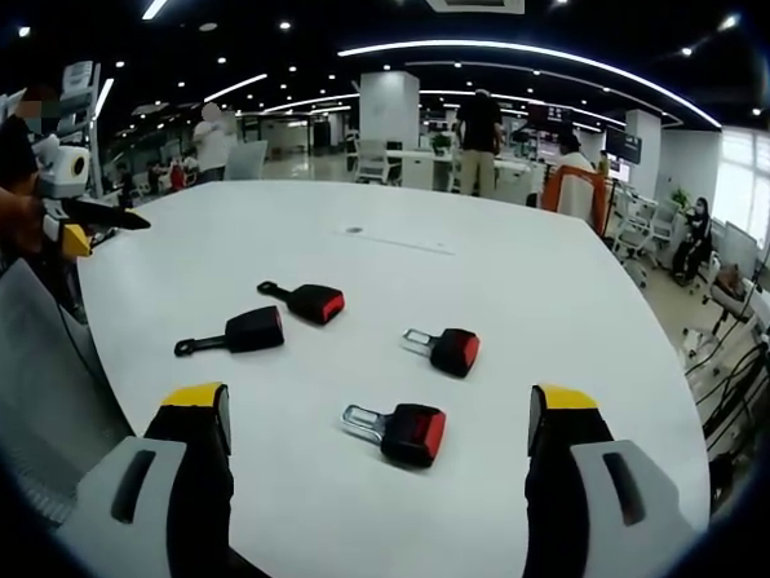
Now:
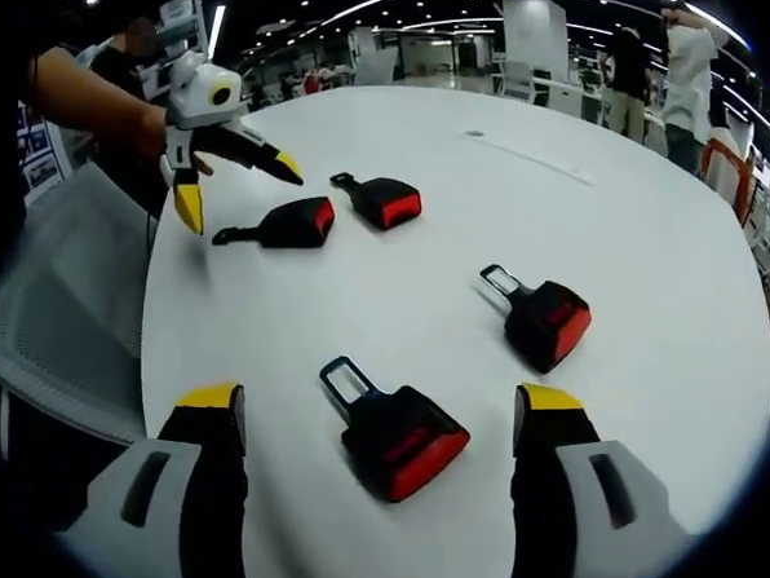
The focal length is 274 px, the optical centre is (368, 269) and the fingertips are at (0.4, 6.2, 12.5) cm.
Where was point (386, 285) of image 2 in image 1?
[345, 358]
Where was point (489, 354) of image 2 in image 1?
[427, 377]
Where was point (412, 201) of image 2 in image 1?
[339, 299]
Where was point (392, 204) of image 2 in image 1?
[327, 305]
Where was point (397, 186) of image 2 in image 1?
[324, 291]
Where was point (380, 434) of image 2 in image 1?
[398, 435]
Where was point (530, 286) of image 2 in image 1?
[436, 335]
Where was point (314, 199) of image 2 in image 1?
[265, 309]
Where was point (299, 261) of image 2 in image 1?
[270, 358]
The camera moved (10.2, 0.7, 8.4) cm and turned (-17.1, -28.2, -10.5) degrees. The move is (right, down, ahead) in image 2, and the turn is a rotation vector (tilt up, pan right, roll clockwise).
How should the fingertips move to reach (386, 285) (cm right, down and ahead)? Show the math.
Match in image 1: (345, 358)
Lens distortion: small
Without the rotation = (345, 358) rotated by (17.1, 28.2, 10.5) degrees = (475, 282)
Shift in x = 475 - 386 = 89 px
Pixels from centre = 475 - 368 = 107 px
Depth = (focal length * move right - pixels from centre * move ahead) / shift = (274 * 10.2 - 107 * 8.4) / 89 = (2794.8 - 898.8) / 89 = 1896 / 89 = 21.3 cm
Right of the camera = (x - centre x) * depth / focal length = (386 - 368) * 21.3 / 274 = 1.4 cm
Down from the camera = (y - centre y) * depth / focal length = (285 - 269) * 21.3 / 274 = 1.2 cm
From the fingertips = (right, down, depth) - fingertips = (1.4, 1.2, 21.3) - (0.4, 6.2, 12.5) = (1.0, -5.0, 8.8) cm
Between the fingers? no
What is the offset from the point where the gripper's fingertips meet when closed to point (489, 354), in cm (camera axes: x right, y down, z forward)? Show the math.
Match in image 1: (427, 377)
Lens distortion: too large to triangulate
Depth ~ 15.9 cm
Right of the camera ~ 7.8 cm
Down from the camera ~ 5.5 cm
From the fingertips = (right, down, depth) - fingertips = (7.8, 5.5, 15.9) - (0.4, 6.2, 12.5) = (7.4, -0.7, 3.4) cm
Between the fingers? no
